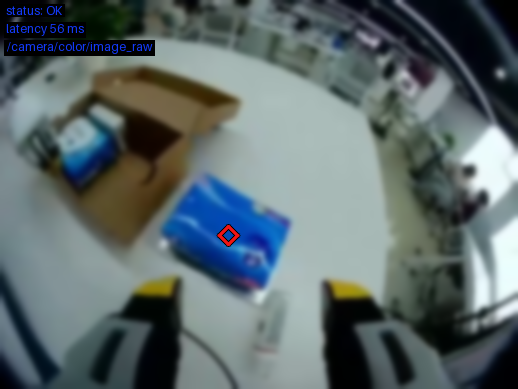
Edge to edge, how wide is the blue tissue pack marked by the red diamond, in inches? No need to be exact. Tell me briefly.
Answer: Around 5 inches across.
